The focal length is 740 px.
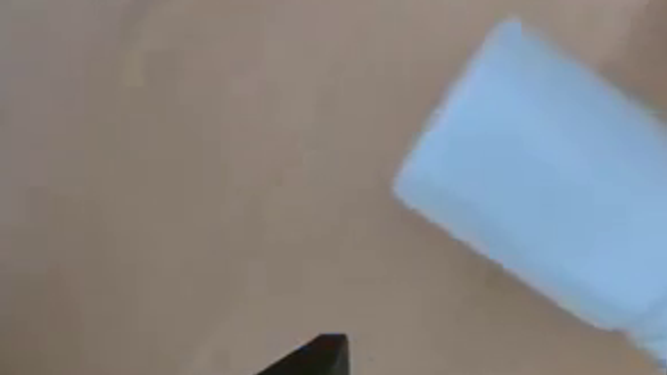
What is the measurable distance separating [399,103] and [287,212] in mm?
36

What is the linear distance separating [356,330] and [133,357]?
5.3 centimetres

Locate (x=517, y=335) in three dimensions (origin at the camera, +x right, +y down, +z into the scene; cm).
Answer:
(4.4, 3.6, 17.1)

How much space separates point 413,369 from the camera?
174 millimetres

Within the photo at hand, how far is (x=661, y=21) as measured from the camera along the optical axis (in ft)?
0.54

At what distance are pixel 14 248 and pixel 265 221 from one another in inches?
2.30

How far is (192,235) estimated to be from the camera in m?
0.18

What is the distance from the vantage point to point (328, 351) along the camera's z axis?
0.10 meters

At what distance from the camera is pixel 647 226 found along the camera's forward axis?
0.408ft

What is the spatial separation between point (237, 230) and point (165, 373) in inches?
1.54

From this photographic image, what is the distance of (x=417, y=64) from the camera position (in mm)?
169

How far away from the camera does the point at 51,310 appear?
0.590 feet

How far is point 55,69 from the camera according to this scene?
175 mm

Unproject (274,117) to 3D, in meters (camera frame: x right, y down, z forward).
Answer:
(-0.013, -0.016, 0.172)

